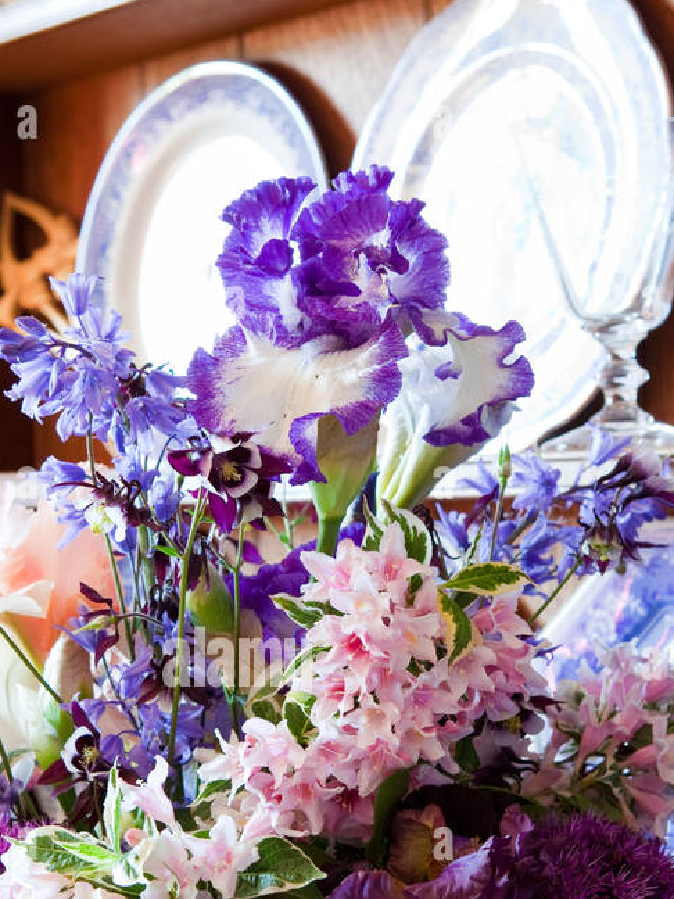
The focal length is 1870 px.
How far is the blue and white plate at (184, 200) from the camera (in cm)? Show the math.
Edge pixels: (301, 107), (135, 354)
Physical span ≈ 23.2 cm
Span in the image = √((301 − 135)² + (354 − 107)²) = 298 px
Distance = focal length × physical span ÷ span in the image = 1870 × 23.2 ÷ 298 = 145.6 cm
